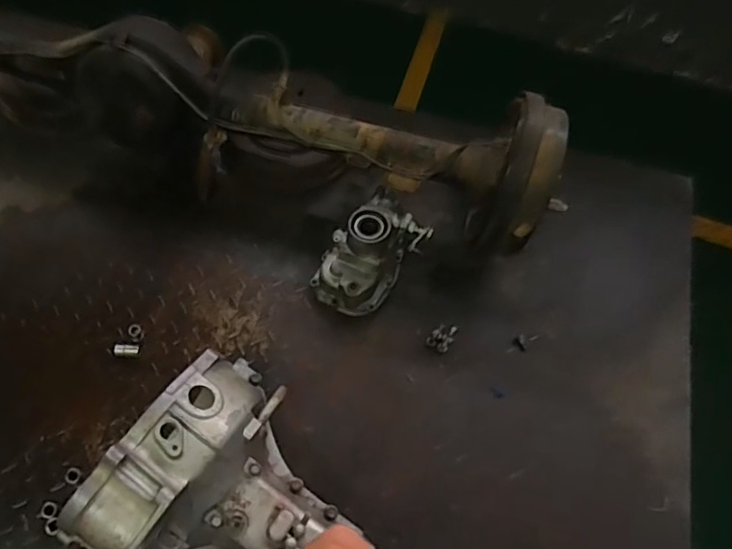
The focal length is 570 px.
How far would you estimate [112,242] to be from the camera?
99.6cm

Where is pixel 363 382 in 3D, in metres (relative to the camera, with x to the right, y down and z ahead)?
(-0.008, 0.174, 0.924)

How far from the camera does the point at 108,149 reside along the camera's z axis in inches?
39.14

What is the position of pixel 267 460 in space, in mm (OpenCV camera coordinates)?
(-129, 239, 719)

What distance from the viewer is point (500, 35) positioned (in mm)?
2433

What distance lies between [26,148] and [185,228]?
0.358 m

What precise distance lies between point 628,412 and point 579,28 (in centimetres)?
187.6

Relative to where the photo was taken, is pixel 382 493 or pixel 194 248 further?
pixel 194 248

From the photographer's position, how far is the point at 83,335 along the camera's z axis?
0.888 metres

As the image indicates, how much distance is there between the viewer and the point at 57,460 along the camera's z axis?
2.606ft

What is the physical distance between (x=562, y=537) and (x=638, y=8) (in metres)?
2.085

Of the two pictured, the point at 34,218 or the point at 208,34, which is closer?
the point at 34,218

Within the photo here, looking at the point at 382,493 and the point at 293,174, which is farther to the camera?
the point at 293,174

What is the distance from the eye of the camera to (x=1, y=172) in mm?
990

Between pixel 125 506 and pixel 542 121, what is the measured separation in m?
0.747

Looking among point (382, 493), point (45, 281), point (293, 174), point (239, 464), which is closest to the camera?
point (239, 464)

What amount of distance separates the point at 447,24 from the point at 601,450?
1955 millimetres

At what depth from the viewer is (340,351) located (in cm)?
94.5

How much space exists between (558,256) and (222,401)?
26.51 inches

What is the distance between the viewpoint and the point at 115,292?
3.084 feet

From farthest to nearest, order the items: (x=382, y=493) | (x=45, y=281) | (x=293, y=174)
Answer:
(x=293, y=174) > (x=45, y=281) > (x=382, y=493)

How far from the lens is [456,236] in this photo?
1.101m

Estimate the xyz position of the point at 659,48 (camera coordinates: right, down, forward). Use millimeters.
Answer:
(1092, -857, 2422)
